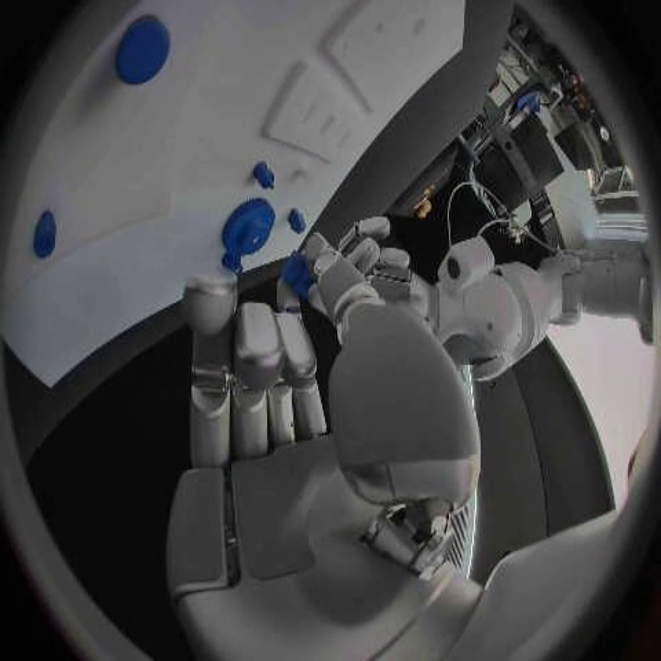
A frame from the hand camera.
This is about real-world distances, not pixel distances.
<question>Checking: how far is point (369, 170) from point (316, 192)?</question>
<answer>13 cm</answer>
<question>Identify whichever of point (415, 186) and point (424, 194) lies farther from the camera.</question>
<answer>point (424, 194)</answer>
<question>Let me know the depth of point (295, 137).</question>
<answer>12 cm</answer>
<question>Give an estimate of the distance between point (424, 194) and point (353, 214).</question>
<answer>131 cm</answer>
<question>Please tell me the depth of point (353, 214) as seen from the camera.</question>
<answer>40 cm</answer>
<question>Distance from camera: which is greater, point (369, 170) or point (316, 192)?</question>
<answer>point (369, 170)</answer>
